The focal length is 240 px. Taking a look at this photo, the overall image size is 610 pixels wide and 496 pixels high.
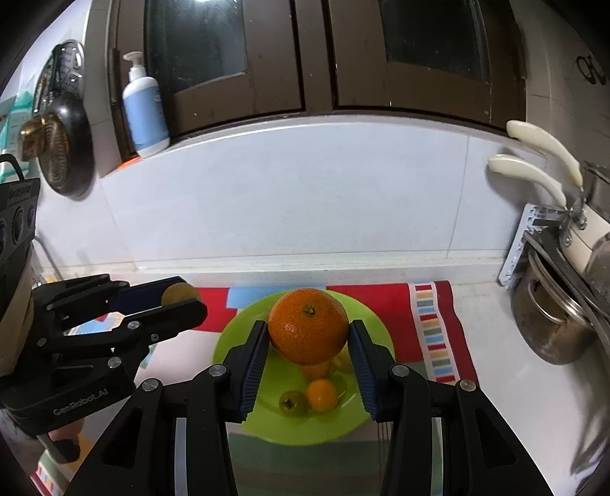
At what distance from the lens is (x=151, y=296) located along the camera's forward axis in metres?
0.133

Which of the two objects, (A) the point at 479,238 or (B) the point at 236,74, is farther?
(A) the point at 479,238

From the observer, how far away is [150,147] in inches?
10.51

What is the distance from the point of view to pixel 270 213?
0.318 meters

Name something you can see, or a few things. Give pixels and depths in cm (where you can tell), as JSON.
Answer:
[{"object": "green plate", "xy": [259, 424], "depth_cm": 19.8}, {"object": "soap bottle", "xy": [145, 111], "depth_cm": 22.9}, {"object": "small green fruit", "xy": [292, 402], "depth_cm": 20.5}, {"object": "pan", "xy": [63, 152]}, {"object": "colourful patchwork mat", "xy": [431, 336], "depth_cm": 27.8}, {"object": "steel pot", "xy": [549, 324]}]

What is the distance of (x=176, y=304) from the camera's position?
11.9cm

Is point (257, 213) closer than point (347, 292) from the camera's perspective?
Yes

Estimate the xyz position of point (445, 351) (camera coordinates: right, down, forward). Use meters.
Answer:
(0.180, 0.118, 0.256)

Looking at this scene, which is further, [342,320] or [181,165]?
[181,165]

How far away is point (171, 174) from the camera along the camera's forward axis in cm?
28.3

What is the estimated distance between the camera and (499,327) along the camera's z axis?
0.265 metres

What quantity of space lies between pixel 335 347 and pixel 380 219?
242 mm

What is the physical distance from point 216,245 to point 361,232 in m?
0.225

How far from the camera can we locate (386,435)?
187 millimetres

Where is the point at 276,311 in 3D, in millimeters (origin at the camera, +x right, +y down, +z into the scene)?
(-16, 24, 112)

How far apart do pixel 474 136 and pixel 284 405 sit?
39.8cm

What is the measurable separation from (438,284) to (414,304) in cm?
5.4

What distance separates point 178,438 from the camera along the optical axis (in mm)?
185
